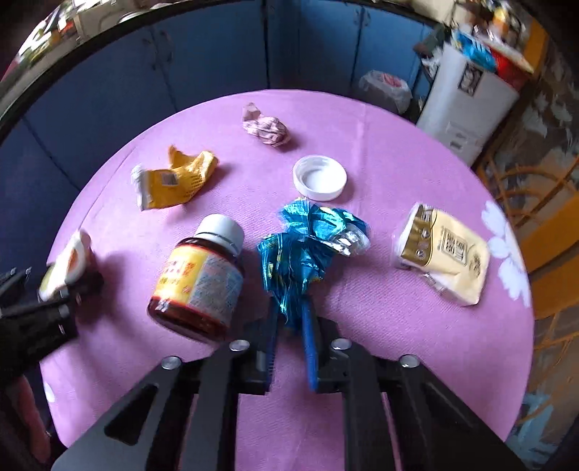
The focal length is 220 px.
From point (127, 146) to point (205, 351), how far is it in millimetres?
267

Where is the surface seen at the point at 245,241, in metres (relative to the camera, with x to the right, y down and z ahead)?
(-0.030, -0.004, 0.148)

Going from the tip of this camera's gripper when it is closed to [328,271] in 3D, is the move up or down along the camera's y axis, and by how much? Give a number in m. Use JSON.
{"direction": "up", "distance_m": 0.021}

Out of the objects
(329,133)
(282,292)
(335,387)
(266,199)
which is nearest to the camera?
(335,387)

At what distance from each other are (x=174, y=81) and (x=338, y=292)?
69.3 centimetres

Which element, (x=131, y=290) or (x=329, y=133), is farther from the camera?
(x=329, y=133)

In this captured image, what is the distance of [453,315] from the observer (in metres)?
0.12

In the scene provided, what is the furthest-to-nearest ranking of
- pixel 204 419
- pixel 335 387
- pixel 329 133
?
pixel 329 133, pixel 335 387, pixel 204 419

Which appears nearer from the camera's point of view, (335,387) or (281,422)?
(335,387)

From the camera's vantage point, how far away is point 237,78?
0.74 m

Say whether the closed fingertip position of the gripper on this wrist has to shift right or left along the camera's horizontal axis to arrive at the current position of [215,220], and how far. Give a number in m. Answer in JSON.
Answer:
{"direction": "left", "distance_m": 0.043}

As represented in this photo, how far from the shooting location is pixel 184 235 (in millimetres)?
150

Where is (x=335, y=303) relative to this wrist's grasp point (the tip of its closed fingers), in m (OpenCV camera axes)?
(0.026, -0.002, 0.001)

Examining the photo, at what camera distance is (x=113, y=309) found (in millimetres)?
125

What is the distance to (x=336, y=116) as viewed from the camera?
0.692ft

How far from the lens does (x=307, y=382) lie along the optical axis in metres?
0.11

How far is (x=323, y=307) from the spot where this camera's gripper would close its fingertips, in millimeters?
19

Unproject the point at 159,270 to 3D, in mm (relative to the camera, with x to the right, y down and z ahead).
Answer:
(-93, 17, 139)

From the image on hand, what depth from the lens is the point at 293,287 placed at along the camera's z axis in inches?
4.51

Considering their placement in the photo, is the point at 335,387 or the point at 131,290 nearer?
the point at 335,387

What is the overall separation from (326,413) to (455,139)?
3.545 feet

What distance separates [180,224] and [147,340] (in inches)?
3.52

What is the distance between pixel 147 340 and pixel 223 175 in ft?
0.46

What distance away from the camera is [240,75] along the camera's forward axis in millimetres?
743

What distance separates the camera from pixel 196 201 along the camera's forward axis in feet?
0.54

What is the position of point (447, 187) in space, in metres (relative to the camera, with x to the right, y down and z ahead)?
(0.152, -0.057, 0.171)

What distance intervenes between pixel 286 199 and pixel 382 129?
0.475 ft
